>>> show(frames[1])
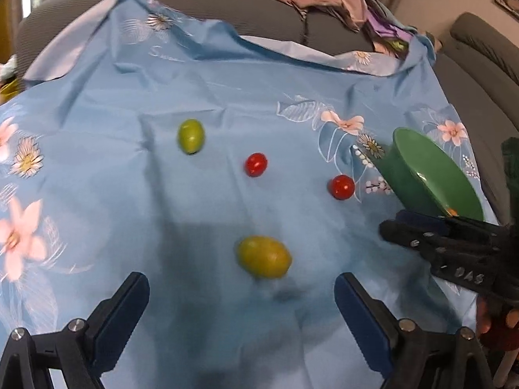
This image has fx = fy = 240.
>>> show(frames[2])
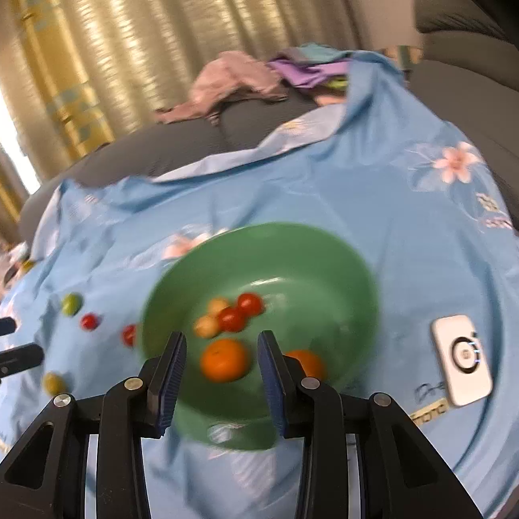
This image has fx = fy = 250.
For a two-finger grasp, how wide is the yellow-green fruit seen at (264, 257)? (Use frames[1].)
Around 4.6cm, I'd say.
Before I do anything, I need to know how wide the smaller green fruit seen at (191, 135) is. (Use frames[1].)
About 3.1cm.
